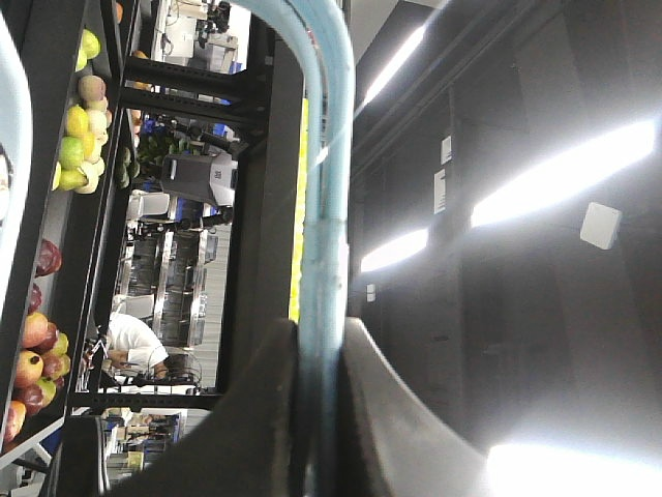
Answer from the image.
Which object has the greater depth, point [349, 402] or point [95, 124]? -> Point [95, 124].
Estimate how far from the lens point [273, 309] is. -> 4.8 ft.
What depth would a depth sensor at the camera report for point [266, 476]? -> 0.2 ft.
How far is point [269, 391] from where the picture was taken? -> 0.3 ft.
